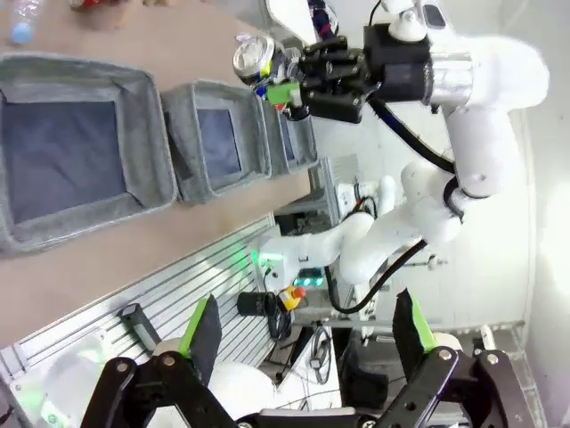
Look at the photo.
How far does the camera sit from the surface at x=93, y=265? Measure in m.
0.413 metres
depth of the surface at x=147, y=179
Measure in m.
0.500 metres
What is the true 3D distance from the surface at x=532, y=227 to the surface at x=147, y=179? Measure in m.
3.909 metres
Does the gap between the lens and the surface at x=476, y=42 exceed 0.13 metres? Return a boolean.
true
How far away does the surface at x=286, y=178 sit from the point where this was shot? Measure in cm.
106.1 centimetres
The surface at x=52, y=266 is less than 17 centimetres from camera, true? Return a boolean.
false
